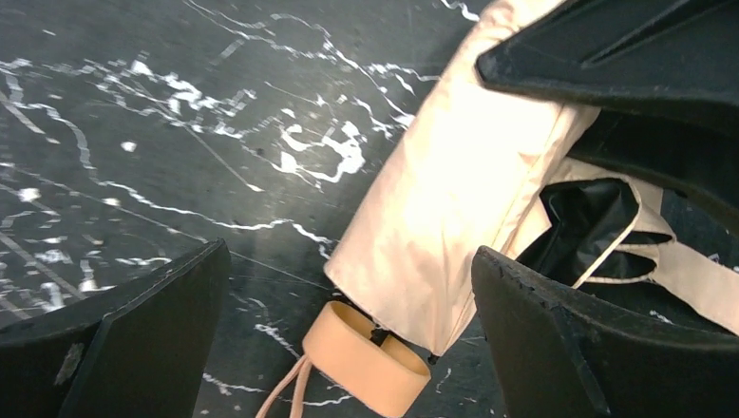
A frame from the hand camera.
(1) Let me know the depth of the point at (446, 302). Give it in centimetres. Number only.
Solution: 15.6
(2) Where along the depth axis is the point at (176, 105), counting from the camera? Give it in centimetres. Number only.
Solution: 18.8
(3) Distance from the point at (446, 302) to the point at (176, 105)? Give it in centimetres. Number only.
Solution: 15.0
